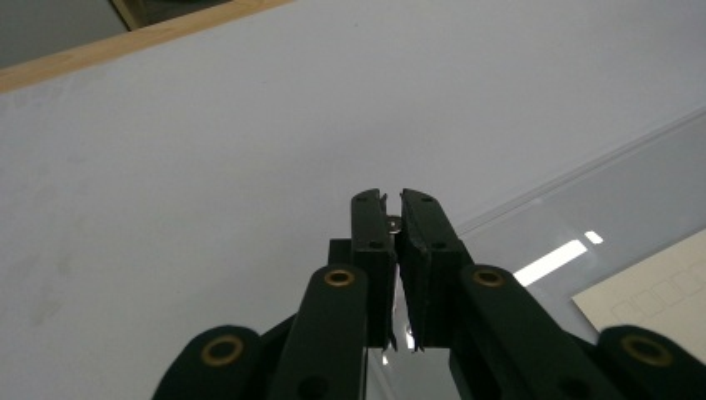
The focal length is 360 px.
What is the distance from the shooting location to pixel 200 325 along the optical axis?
15.4cm

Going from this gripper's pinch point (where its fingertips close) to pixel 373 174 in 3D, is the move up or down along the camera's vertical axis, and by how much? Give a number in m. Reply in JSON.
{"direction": "up", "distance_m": 0.021}

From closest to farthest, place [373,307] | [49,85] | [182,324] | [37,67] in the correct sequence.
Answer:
1. [373,307]
2. [182,324]
3. [49,85]
4. [37,67]

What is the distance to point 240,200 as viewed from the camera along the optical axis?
0.187 meters

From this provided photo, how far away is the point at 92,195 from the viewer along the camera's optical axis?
7.66 inches

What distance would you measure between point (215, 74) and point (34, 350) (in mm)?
180

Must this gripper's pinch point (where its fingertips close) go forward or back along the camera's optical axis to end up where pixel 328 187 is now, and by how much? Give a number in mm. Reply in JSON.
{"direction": "forward", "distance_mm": 74}

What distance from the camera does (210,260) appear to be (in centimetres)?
17.0

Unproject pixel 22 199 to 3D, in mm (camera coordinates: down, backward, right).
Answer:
(-1, -196, -181)

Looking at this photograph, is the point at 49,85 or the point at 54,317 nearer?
the point at 54,317

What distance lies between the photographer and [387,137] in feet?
0.668

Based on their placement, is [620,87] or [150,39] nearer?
[620,87]

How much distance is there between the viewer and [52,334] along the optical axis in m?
0.155

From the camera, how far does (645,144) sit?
0.189 metres

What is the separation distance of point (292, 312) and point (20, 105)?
0.792 ft

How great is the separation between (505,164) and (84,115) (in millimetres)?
258

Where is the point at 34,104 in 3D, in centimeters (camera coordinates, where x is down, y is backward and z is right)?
(-6.4, -24.0, -21.4)

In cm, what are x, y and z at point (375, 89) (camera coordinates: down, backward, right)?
(-6.9, -22.5, 1.4)

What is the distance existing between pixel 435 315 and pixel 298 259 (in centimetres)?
9.9

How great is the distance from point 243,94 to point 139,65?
9.0 cm

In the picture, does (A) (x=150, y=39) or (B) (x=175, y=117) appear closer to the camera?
(B) (x=175, y=117)

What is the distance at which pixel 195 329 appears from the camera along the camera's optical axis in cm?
15.3

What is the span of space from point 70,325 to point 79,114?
143 mm

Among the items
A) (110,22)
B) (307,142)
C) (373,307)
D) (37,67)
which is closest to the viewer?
(373,307)

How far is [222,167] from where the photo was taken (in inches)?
7.85

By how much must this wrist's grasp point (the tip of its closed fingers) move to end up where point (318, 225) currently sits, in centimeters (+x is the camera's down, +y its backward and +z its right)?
(0.5, -6.2, -2.6)

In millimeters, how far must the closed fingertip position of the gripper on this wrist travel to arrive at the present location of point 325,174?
85
